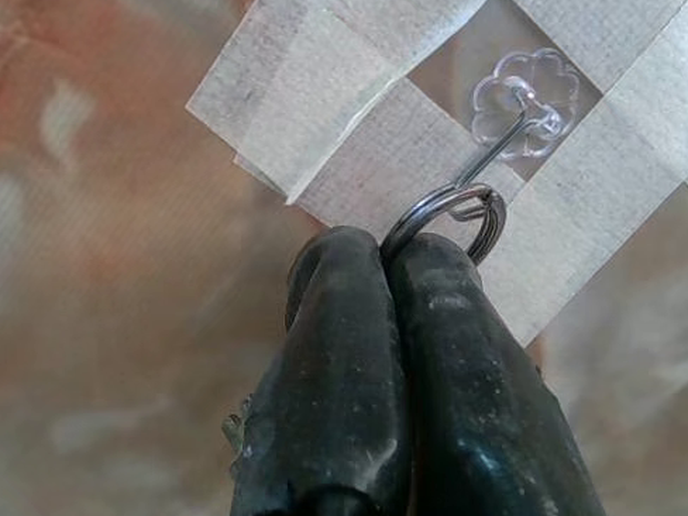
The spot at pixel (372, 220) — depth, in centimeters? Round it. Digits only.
13
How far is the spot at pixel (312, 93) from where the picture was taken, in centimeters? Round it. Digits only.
11
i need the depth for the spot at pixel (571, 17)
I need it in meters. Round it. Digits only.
0.11
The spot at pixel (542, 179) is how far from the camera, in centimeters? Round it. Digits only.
13
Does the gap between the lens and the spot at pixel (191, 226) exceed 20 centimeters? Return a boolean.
false
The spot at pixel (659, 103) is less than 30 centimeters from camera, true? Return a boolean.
true
